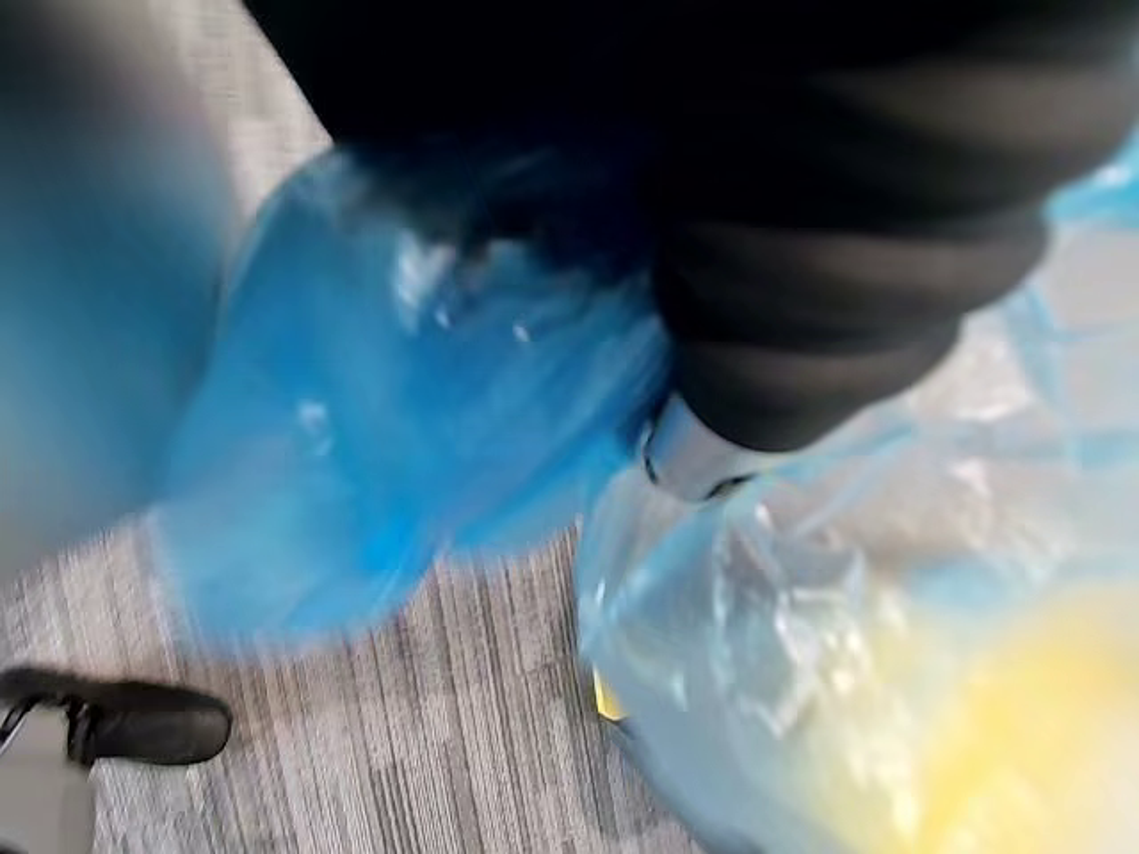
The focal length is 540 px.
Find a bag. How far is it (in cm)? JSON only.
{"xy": [429, 408], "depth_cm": 8.7}
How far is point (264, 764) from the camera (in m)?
0.54
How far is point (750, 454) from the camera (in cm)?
8.2
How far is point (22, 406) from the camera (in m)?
0.11
